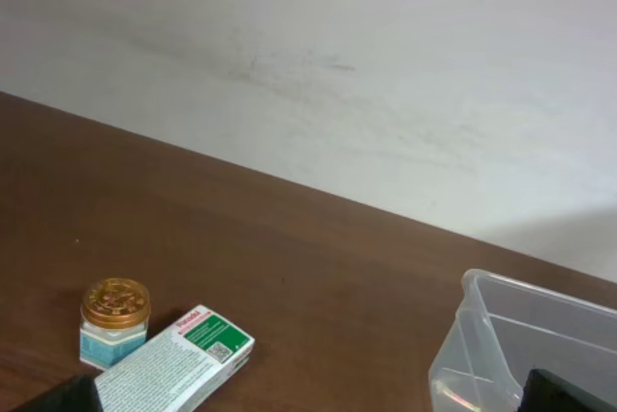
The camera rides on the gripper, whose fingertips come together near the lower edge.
remaining stroke from the jaw tips to the gold lid: 6.0 inches
fingertip plane to the box at 155,387: 4.5 inches
lateral move to align with the box at 155,387: 3.6 inches left
